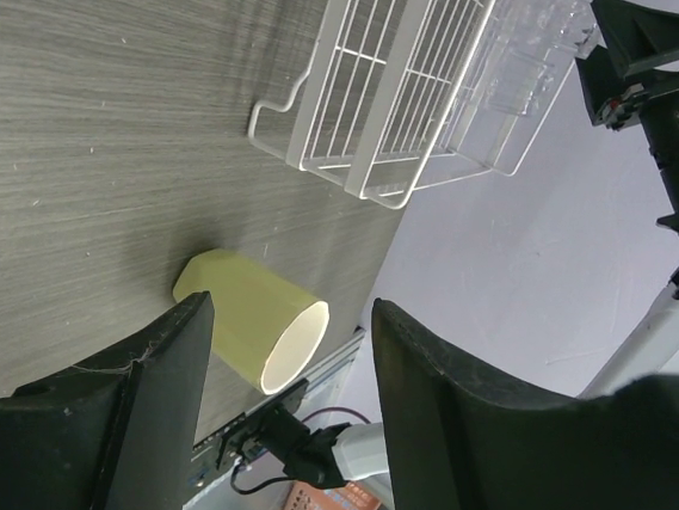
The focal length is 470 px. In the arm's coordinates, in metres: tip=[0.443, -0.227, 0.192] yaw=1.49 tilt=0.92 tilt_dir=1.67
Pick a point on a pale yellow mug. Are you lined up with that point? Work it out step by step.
Pale yellow mug: at (271, 323)
Where the gripper would land if it went straight down: (13, 136)
Error right in the picture ≈ 0.078 m
Error up in the picture ≈ -0.145 m
Picture right, in the arm's axes = (cos(yaw), sin(yaw)) = (cos(1.49), sin(1.49)) = (0.081, 0.997)
Picture up, in the arm's axes = (-sin(yaw), cos(yaw)) = (-0.997, 0.081)
Move = error right × picture right + error up × picture up = 0.078 × (0.081, 0.997) + (-0.145) × (-0.997, 0.081) = (0.151, 0.066) m
New position = tip + move = (0.443, -0.227) + (0.151, 0.066) = (0.594, -0.161) m
Distance to move = √(0.151² + 0.066²) = 0.165 m
Lined up (within 0.02 m)? 0.165 ≥ 0.02, so no
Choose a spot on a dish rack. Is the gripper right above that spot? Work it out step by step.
Dish rack: at (375, 128)
Where the gripper would land if it went straight down: (13, 136)
Error right in the picture ≈ 0.171 m
Error up in the picture ≈ -0.029 m
Picture right, in the arm's axes = (cos(yaw), sin(yaw)) = (cos(1.49), sin(1.49)) = (0.081, 0.997)
Picture up, in the arm's axes = (-sin(yaw), cos(yaw)) = (-0.997, 0.081)
Move = error right × picture right + error up × picture up = 0.171 × (0.081, 0.997) + (-0.029) × (-0.997, 0.081) = (0.043, 0.168) m
New position = tip + move = (0.443, -0.227) + (0.043, 0.168) = (0.486, -0.059) m
Distance to move = √(0.043² + 0.168²) = 0.173 m
Lined up (within 0.02 m)? 0.173 ≥ 0.02, so no
